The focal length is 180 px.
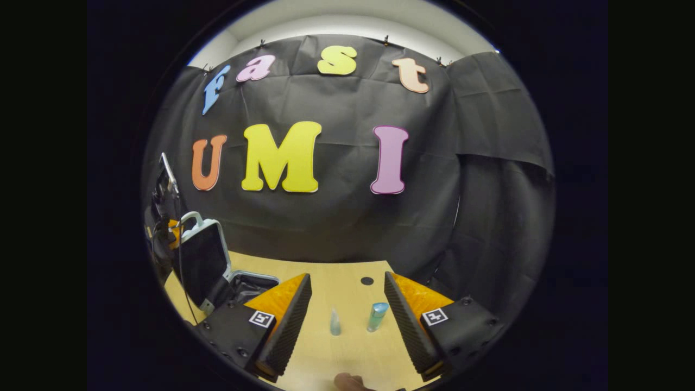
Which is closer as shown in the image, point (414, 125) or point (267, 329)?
point (267, 329)

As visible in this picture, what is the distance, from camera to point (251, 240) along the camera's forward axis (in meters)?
0.76

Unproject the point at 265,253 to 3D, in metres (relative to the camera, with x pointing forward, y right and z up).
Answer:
(0.781, -0.379, -0.226)

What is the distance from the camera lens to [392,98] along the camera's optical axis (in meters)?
0.66

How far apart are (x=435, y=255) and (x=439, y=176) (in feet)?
1.66

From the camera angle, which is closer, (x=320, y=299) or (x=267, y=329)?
(x=267, y=329)

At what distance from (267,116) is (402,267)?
108.6cm

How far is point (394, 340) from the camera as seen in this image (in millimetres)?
382

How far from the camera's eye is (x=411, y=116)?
0.68 meters

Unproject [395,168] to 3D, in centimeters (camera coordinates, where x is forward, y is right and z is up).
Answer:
(72.7, 21.7, 21.2)

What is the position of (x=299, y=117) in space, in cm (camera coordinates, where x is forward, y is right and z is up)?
(64.2, -19.1, 45.6)

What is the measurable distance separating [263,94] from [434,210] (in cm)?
106.1

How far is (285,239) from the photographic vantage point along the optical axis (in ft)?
2.53

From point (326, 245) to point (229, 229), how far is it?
0.48 metres

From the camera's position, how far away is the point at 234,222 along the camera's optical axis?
2.380 ft

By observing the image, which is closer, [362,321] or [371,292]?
[362,321]

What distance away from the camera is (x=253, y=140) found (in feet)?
2.10

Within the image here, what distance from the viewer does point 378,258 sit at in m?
0.85

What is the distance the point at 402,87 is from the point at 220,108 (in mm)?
931

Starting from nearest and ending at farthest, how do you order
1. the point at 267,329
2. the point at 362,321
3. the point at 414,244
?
1. the point at 267,329
2. the point at 362,321
3. the point at 414,244

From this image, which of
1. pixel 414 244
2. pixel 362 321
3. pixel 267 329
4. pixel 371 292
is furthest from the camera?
pixel 414 244

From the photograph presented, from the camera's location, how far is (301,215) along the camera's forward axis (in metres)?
0.74

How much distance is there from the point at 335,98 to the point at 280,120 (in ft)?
0.86
